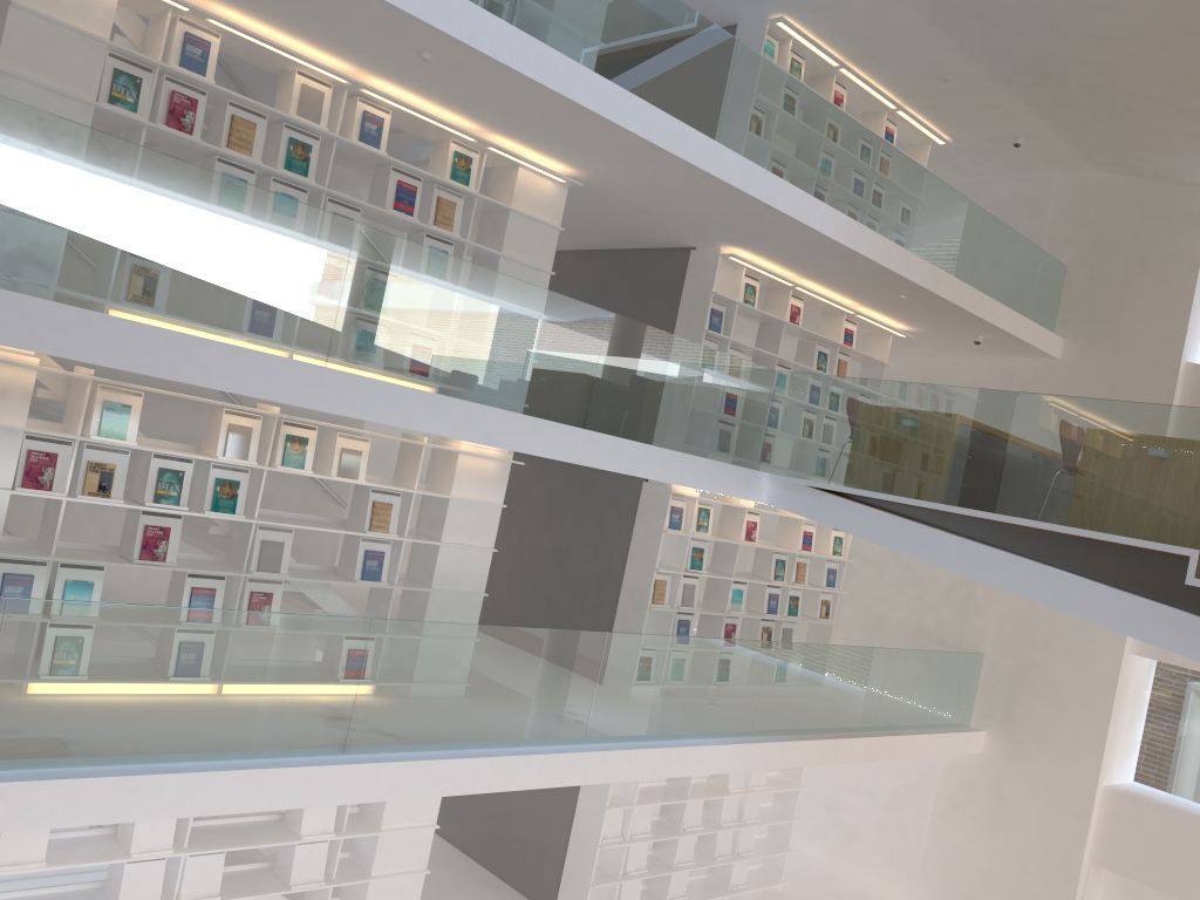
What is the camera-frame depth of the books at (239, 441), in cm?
618.1
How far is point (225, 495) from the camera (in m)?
6.151
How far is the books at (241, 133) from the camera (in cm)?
597.0
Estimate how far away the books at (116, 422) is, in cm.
569.6
